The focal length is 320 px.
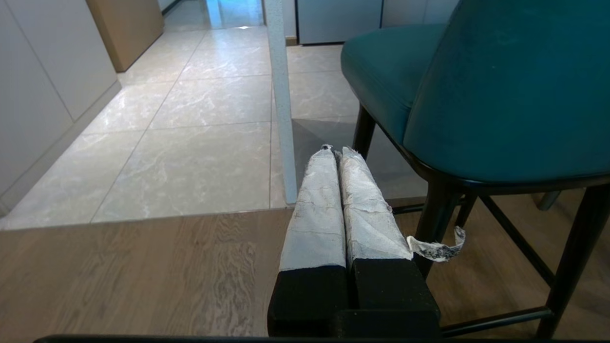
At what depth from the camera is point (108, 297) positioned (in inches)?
34.26

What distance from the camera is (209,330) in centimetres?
78.3

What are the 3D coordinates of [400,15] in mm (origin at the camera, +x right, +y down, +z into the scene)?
(748, -1219, 2465)

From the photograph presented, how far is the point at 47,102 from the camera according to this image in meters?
1.346

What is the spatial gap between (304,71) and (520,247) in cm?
165.6

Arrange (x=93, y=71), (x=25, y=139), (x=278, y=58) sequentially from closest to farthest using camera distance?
(x=278, y=58)
(x=25, y=139)
(x=93, y=71)

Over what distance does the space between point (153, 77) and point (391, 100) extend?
6.918 ft

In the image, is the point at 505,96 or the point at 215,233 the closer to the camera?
the point at 505,96

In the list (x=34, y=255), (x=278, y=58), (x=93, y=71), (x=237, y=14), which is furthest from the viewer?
(x=237, y=14)

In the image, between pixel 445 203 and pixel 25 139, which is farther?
pixel 25 139

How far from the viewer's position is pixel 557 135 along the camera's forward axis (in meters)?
0.290

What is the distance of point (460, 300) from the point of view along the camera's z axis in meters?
0.825

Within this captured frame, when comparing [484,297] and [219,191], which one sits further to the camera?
[219,191]

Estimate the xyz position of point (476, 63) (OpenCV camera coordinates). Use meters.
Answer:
(0.147, -0.092, 0.267)

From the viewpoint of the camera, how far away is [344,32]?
7.945 feet

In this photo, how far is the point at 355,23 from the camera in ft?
7.840

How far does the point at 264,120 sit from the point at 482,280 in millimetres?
1158

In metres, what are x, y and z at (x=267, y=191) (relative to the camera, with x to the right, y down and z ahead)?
(-0.137, 0.075, 1.183)

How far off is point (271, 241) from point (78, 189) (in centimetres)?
82.5

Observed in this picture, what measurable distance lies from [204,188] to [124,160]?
0.450 metres

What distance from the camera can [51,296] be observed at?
88.0 cm

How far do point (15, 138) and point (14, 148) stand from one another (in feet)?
0.129

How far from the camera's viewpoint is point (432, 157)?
35.8 cm
